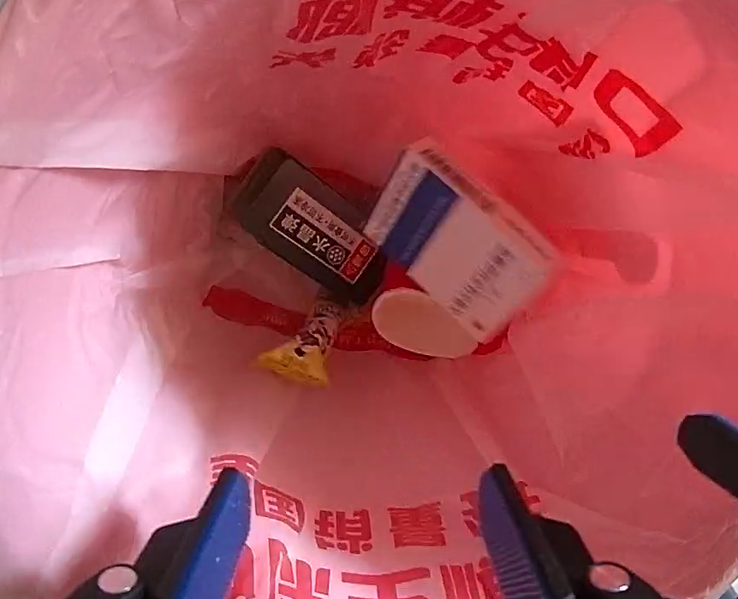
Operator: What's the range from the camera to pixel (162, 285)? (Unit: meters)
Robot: 0.211 m
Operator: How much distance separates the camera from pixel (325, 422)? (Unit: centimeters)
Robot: 26.4 cm
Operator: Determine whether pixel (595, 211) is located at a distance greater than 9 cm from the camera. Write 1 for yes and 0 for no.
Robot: 1
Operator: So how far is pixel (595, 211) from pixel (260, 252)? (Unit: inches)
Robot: 7.7 in
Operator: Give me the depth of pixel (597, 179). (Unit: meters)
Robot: 0.210 m
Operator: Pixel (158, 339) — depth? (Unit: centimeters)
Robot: 20.1 cm
